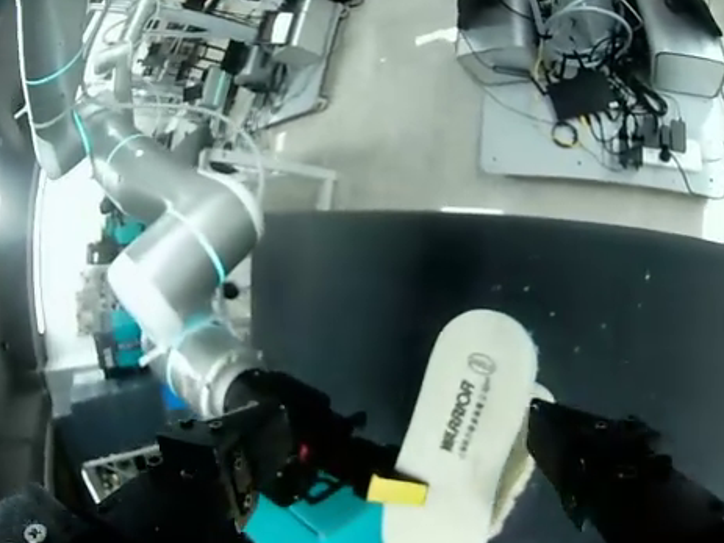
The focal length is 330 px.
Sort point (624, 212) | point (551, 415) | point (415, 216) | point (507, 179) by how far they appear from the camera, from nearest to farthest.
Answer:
point (551, 415) → point (415, 216) → point (624, 212) → point (507, 179)

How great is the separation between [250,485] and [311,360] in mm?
487

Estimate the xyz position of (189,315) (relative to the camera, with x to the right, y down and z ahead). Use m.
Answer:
(-0.172, 0.040, 0.294)

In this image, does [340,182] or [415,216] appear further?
[340,182]

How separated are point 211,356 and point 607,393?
383mm

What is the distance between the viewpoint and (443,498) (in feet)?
0.598

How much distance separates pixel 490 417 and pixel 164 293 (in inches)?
11.03

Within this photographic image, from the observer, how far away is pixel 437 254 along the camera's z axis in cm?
37.4

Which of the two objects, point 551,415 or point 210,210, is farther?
point 210,210

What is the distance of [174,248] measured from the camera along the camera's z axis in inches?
10.77

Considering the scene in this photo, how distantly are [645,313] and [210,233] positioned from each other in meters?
0.413

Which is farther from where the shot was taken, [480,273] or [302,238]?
[302,238]

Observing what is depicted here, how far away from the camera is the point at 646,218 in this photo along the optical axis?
692 millimetres

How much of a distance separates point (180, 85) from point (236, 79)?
1.841m

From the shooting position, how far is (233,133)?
8.322 ft

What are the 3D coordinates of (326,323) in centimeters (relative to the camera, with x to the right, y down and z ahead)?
(-5.7, 8.1, 51.7)

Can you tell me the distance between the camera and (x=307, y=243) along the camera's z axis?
54.9 centimetres

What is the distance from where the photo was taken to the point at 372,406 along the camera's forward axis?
0.454m

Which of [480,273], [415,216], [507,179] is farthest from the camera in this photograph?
[507,179]

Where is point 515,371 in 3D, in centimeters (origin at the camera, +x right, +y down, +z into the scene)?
(8.4, 5.5, 16.3)

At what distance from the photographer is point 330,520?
1.134 ft

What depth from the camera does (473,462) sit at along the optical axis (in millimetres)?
173

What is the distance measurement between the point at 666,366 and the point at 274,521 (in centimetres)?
79.1
